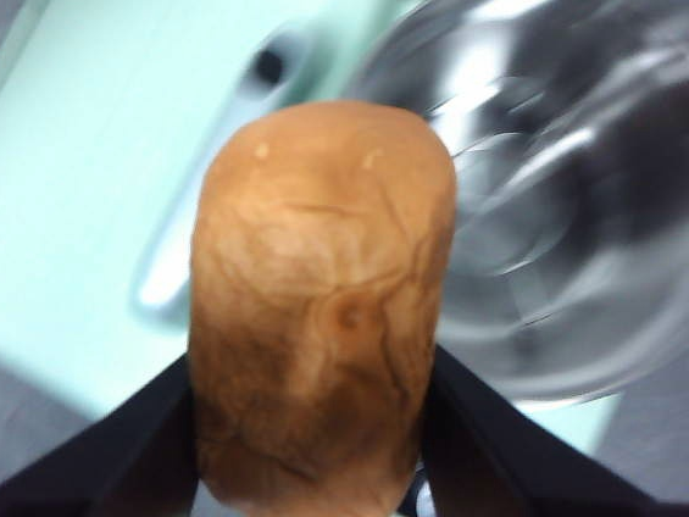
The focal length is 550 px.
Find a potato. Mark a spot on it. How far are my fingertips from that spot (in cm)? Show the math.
Where the fingertips would meet: pixel (313, 354), depth ≈ 12.3 cm
Potato: pixel (318, 310), depth ≈ 8.4 cm
Ahead = object depth - fingertip depth = 8.4 - 12.3 = -3.9 cm
Right of the fingertips ≈ 0.1 cm
Down from the fingertips ≈ -1.6 cm
Distance = √(ahead² + right² + down²) = √((-3.9)² + 0.1² + (-1.6)²) = 4.2 cm
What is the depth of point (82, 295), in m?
0.27
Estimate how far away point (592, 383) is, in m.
0.19
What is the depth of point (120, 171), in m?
0.27
